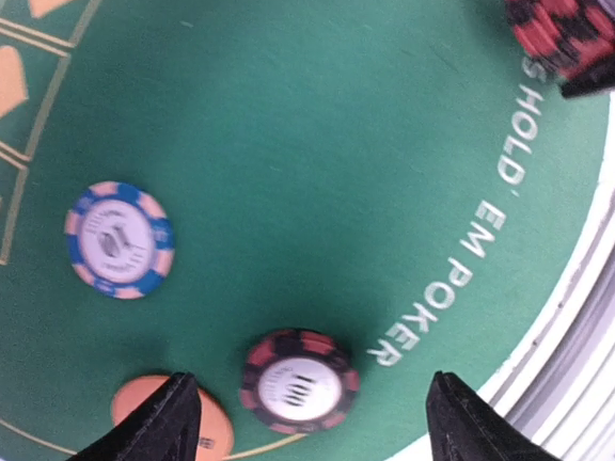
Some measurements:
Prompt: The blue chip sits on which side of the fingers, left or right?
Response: left

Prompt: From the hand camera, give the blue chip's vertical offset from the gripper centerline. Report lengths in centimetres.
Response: up 3.1 cm

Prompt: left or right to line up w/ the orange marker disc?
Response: left

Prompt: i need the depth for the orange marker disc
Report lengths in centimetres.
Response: 11.8 cm

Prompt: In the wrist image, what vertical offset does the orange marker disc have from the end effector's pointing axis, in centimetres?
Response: down 3.9 cm

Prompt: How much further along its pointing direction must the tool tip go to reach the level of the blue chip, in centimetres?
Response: 3.3 cm

